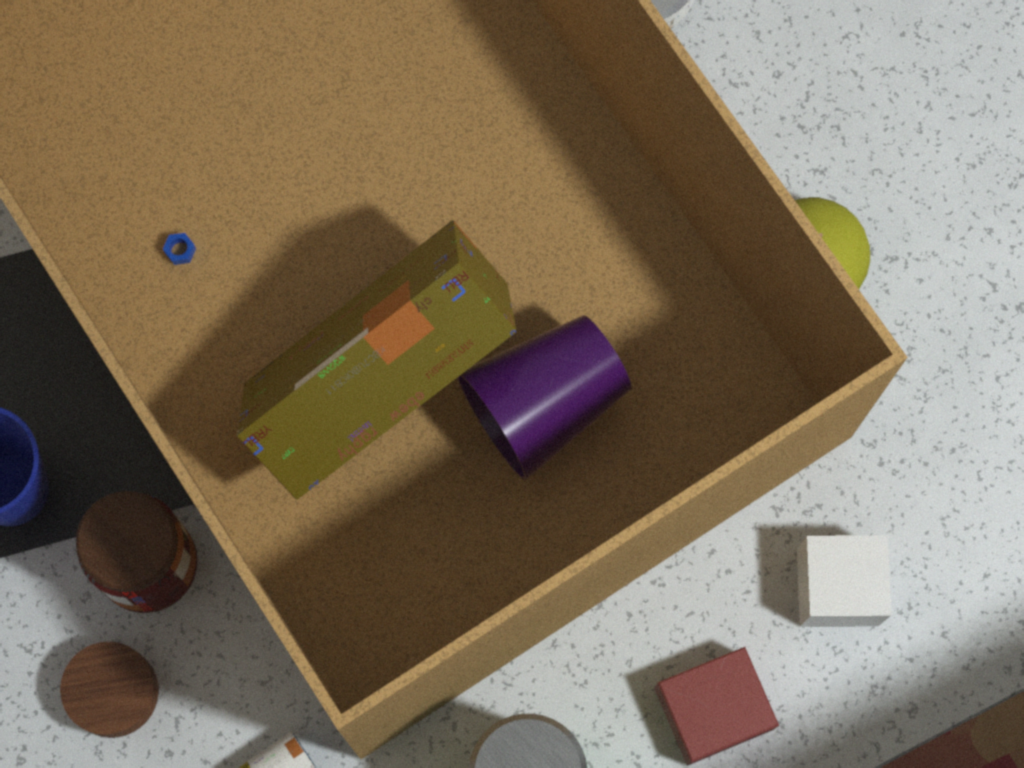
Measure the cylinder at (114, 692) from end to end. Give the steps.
Actual size ≈ 6.5 cm
Edge pixels: (66, 668), (153, 711)
Size in pixels = √((153 - 66)² + (711 - 668)²) = 97 px
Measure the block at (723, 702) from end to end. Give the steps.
Actual size ≈ 6.6 cm
Edge pixels: (670, 725), (762, 686)
Size in pixels = √((762 - 670)² + (725 - 686)²) = 100 px
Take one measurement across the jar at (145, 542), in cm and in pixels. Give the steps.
Actual size ≈ 6.7 cm
Edge pixels: (99, 589), (174, 514)
Size in pixels = √((174 - 99)² + (589 - 514)²) = 106 px
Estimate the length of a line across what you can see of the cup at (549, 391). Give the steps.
Actual size ≈ 7.2 cm
Edge pixels: (518, 344), (578, 434)
Size in pixels = √((578 - 518)² + (434 - 344)²) = 108 px
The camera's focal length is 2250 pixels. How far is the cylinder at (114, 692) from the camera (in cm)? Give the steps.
Depth = focal length · actual size / size in pixels = 2250 · 6.5 / 97 = 150.8 cm
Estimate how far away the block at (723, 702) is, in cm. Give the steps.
Depth = focal length · actual size / size in pixels = 2250 · 6.6 / 100 = 148.5 cm
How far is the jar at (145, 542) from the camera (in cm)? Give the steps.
Depth = focal length · actual size / size in pixels = 2250 · 6.7 / 106 = 142.2 cm
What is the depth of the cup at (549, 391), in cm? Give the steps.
Depth = focal length · actual size / size in pixels = 2250 · 7.2 / 108 = 150.0 cm
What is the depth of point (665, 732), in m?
1.498
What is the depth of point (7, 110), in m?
1.598
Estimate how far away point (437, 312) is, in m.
1.414
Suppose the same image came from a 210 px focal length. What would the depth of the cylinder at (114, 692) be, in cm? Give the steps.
Depth = focal length · actual size / size in pixels = 210 · 6.5 / 97 = 14.1 cm
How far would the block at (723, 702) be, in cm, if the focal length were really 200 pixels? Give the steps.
Depth = focal length · actual size / size in pixels = 200 · 6.6 / 100 = 13.2 cm
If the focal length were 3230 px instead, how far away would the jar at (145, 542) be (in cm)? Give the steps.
Depth = focal length · actual size / size in pixels = 3230 · 6.7 / 106 = 204.2 cm
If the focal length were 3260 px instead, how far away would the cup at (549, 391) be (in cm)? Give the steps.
Depth = focal length · actual size / size in pixels = 3260 · 7.2 / 108 = 217.3 cm
